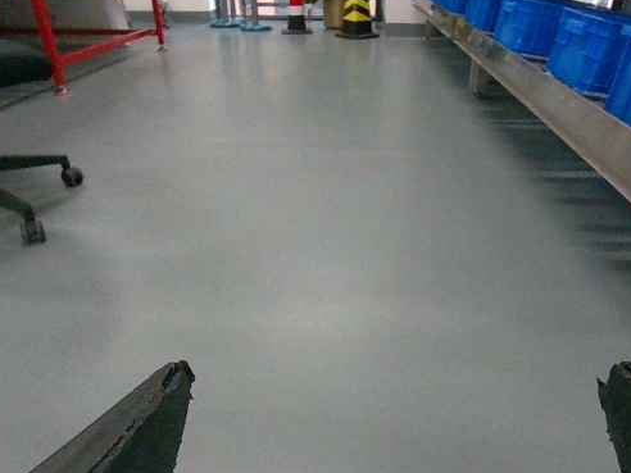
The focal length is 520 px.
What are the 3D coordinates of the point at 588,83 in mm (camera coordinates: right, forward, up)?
(625, 1157, 351)

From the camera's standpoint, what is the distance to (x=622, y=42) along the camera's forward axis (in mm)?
1087

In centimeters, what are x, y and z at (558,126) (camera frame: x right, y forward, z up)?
(56.2, 116.6, 25.6)

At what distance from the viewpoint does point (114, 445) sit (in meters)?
0.078

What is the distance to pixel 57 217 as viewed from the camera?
1483 mm

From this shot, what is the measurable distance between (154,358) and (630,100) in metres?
1.004

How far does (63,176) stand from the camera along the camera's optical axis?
5.433 feet

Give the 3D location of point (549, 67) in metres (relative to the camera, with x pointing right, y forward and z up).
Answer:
(0.631, 1.368, 0.458)

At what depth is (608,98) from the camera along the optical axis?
100.3 centimetres

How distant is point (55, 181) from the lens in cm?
171.6

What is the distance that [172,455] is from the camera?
0.095m

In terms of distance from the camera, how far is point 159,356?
956mm

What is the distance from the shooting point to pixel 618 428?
90 millimetres
